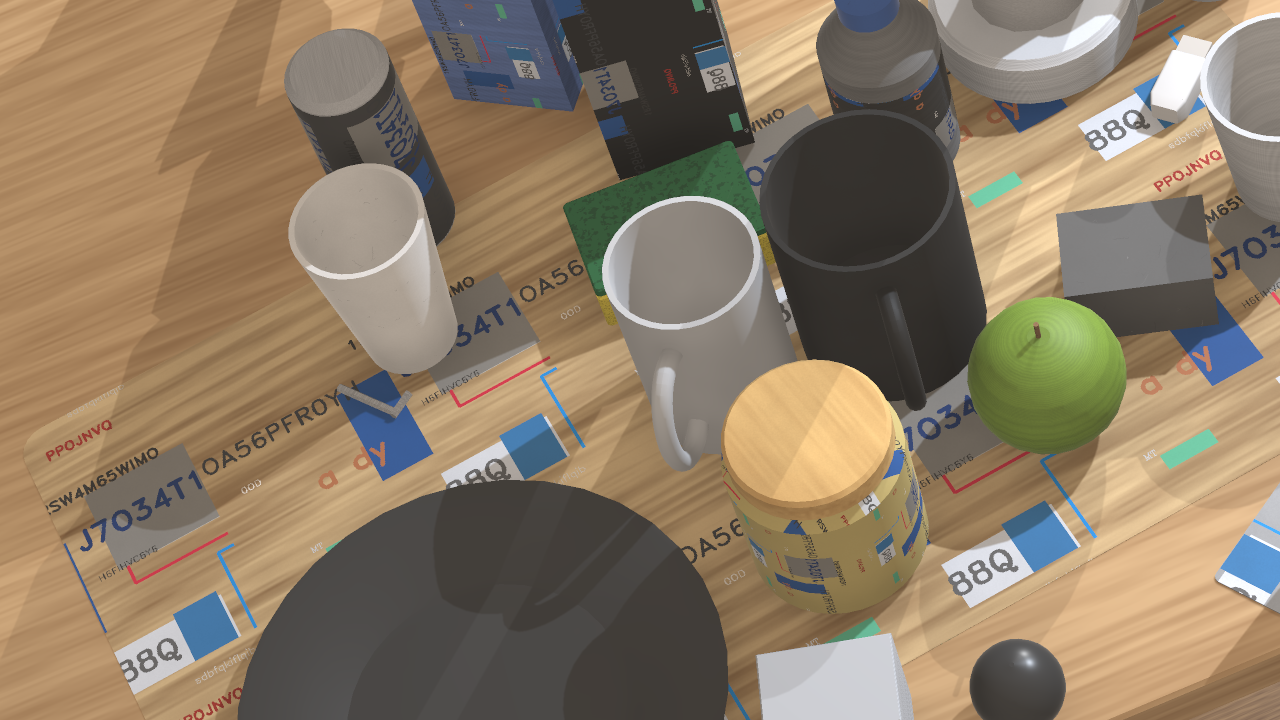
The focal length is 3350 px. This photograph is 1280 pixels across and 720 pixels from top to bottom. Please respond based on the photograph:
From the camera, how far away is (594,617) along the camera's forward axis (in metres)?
1.581

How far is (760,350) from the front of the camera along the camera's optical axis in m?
1.568

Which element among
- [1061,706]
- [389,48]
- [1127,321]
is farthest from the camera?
[389,48]

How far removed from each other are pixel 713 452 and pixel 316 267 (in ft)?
0.704

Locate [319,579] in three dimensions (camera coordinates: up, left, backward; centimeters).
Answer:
(-10.6, 15.4, -161.1)

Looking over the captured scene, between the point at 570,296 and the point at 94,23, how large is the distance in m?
0.354

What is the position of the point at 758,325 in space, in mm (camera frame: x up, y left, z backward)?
(16, -55, -1555)

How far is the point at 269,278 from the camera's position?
5.701ft

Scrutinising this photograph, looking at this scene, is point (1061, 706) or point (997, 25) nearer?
point (1061, 706)

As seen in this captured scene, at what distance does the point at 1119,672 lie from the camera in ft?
4.960

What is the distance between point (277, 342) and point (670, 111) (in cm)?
23.4

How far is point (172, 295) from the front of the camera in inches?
68.72

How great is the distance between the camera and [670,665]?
1550 millimetres

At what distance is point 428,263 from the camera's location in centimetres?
162.6

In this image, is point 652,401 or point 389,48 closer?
point 652,401

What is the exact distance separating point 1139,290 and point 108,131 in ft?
1.912

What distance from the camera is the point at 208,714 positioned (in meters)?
1.602

